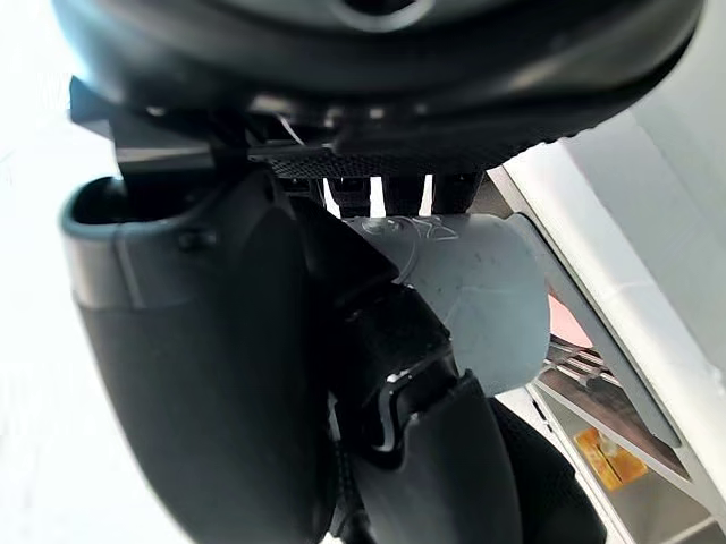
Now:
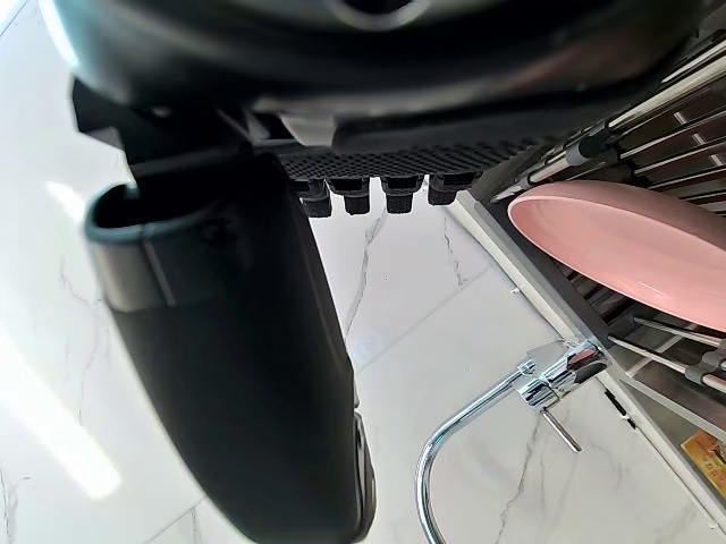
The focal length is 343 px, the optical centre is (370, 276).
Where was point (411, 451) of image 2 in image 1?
hidden
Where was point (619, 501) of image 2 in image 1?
hidden
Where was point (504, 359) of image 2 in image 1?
hidden
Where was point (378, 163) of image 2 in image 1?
on the gripper
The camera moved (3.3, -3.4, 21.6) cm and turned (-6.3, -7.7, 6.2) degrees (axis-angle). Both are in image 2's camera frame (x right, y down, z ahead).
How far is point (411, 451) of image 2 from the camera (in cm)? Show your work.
Match in image 1: hidden, so can't triangulate
Depth by eye ≈ 53.2 cm
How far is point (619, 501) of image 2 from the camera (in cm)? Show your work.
Match in image 1: hidden, so can't triangulate
Depth by eye ≈ 47.8 cm
